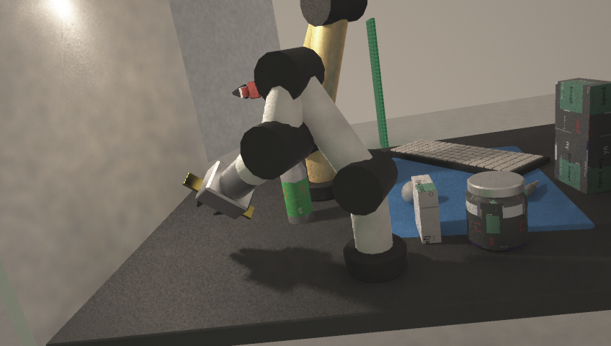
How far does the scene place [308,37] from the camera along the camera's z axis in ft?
2.607

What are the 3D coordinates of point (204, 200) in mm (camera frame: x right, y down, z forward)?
(-150, 41, 613)

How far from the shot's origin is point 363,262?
534 millimetres

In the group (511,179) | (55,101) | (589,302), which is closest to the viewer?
(589,302)

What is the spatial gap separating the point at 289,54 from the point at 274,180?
1.906ft

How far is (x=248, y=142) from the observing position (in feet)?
1.620

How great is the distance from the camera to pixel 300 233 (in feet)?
2.382

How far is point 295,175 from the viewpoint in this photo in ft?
2.415

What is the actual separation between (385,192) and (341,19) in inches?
13.68

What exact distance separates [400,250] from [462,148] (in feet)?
1.745

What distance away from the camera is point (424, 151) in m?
1.013

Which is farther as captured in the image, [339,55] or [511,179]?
[339,55]

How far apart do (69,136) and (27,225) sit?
16.2 cm

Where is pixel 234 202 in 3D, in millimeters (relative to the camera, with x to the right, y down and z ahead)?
(-104, 43, 603)

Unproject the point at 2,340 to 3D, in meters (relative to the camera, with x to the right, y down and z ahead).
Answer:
(-1.368, 0.757, 1.859)

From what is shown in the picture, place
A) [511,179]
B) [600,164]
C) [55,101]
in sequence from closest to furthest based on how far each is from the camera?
1. [511,179]
2. [55,101]
3. [600,164]

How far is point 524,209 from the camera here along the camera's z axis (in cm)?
54.5

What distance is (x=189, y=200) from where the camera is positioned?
1014mm

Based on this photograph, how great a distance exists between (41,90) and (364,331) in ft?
1.811

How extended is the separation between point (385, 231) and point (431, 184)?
4.95 inches

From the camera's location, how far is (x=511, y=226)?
543mm

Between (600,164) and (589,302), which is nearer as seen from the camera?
(589,302)

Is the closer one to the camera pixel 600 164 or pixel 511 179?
pixel 511 179
